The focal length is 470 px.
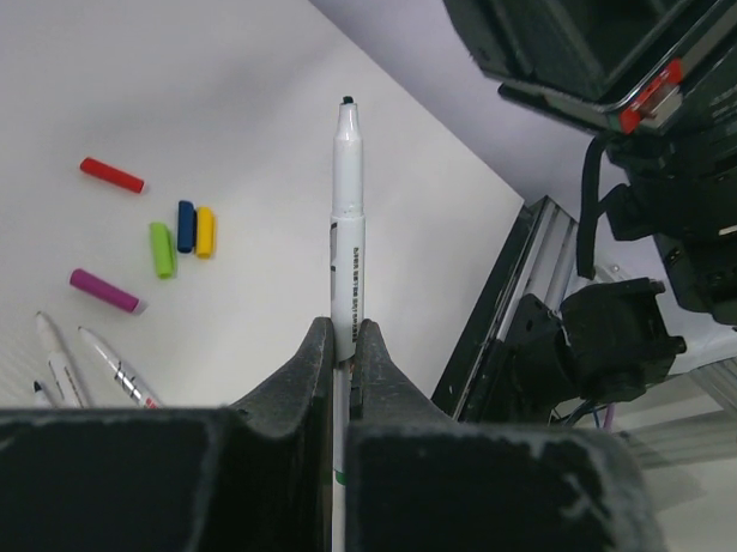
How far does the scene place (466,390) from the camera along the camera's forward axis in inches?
16.97

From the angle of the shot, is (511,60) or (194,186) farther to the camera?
(194,186)

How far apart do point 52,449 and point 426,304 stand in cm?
42.5

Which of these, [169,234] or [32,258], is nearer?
[32,258]

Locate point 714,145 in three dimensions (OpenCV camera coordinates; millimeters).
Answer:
(120, -45, 160)

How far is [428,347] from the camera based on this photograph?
0.428 m

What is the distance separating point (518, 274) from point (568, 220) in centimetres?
17.0

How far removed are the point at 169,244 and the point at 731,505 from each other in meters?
0.996

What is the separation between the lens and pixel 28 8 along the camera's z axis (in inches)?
15.06

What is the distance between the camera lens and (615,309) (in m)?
0.353

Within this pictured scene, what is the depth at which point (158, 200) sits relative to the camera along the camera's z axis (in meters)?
0.362

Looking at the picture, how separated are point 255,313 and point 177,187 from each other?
0.121 metres

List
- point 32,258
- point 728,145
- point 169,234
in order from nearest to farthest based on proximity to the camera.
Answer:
point 728,145, point 32,258, point 169,234

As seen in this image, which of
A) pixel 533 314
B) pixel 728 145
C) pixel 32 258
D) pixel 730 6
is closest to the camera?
pixel 730 6

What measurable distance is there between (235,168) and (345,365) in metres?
0.347

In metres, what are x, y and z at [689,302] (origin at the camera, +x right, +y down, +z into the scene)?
(0.166, 0.014, 0.239)

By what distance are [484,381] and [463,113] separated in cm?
36.4

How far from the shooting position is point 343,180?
0.124 meters

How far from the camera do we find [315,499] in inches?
2.64

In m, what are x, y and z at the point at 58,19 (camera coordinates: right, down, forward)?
(-0.261, -0.215, 0.392)

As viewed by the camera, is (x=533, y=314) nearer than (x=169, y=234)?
No

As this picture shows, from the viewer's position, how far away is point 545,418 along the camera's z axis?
43.9cm

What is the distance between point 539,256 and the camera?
578 millimetres
